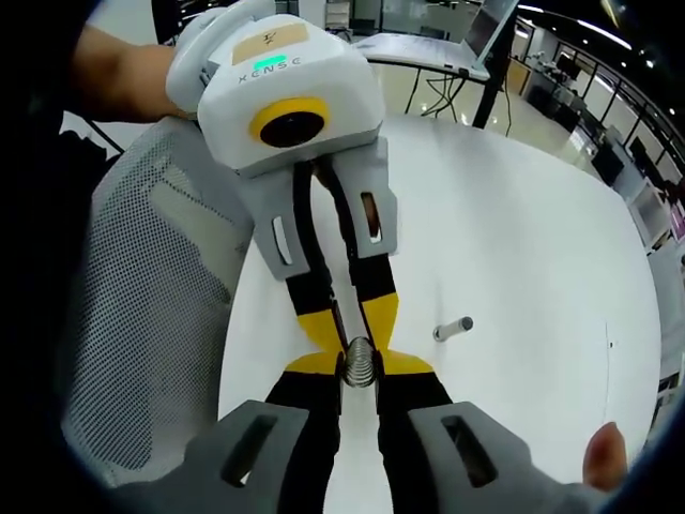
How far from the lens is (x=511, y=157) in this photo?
0.350 m

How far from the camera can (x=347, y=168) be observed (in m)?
0.111

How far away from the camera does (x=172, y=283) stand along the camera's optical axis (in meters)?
0.173

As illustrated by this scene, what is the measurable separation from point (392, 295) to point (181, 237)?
0.208 metres

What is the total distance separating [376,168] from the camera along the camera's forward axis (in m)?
0.112

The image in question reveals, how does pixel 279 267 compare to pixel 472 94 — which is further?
pixel 472 94

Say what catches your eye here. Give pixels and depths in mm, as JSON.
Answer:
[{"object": "spring", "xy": [361, 365], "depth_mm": 111}, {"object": "bare metal pin", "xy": [452, 329], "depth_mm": 165}]

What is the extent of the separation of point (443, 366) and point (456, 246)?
0.452 feet

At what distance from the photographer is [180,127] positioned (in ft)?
0.506

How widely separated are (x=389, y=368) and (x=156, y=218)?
0.735 feet

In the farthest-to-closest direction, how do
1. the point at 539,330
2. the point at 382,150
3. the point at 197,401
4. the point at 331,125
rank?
1. the point at 539,330
2. the point at 197,401
3. the point at 382,150
4. the point at 331,125

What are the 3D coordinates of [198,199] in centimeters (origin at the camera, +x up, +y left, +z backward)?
(5.9, 16.3, -20.0)

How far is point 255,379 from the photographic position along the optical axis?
0.179 m

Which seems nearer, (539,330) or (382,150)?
(382,150)

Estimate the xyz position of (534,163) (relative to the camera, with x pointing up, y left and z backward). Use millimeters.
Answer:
(202, -409, -352)

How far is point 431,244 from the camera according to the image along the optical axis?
0.822ft

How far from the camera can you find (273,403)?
6.0 cm

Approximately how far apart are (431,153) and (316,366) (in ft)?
1.182
